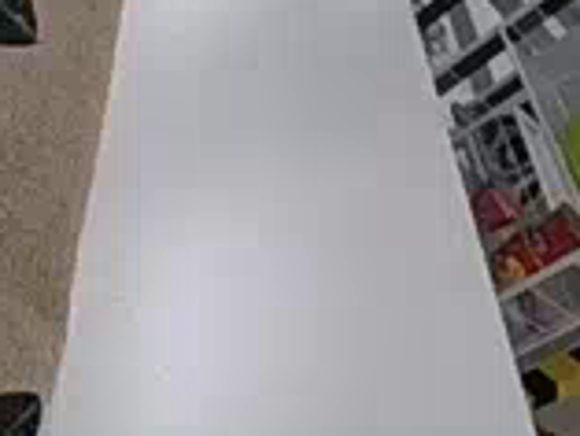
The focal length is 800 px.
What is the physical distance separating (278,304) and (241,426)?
0.267 feet

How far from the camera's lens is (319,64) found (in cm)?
61.2

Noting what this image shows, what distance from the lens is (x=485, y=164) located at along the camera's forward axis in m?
2.547

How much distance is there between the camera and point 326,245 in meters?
0.480

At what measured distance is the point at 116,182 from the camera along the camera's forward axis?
37.2 centimetres

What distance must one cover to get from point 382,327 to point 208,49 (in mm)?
200

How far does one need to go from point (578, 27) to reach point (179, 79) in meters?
1.988

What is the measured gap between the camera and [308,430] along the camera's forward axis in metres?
0.380

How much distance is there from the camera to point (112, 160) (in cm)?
37.7

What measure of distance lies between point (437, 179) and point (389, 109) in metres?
0.071

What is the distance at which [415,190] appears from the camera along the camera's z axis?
0.619 meters

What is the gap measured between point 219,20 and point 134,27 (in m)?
0.093

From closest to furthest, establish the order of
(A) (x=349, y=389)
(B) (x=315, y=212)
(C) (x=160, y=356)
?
1. (C) (x=160, y=356)
2. (A) (x=349, y=389)
3. (B) (x=315, y=212)

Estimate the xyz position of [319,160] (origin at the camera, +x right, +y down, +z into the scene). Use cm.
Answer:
(2.0, -3.8, 53.0)

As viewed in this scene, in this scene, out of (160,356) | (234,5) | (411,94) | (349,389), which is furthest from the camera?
(411,94)

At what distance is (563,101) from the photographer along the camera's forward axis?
209.8cm

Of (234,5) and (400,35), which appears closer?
(234,5)

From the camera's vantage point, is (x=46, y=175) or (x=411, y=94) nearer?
(x=46, y=175)

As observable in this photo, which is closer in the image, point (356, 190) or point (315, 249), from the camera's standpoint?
point (315, 249)

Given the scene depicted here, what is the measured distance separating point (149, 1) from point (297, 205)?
5.80 inches

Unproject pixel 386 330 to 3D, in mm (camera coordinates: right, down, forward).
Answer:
(58, 67, 479)

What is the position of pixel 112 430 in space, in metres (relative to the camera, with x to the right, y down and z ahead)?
(-0.065, 0.078, 0.300)

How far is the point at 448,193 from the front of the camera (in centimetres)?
67.0
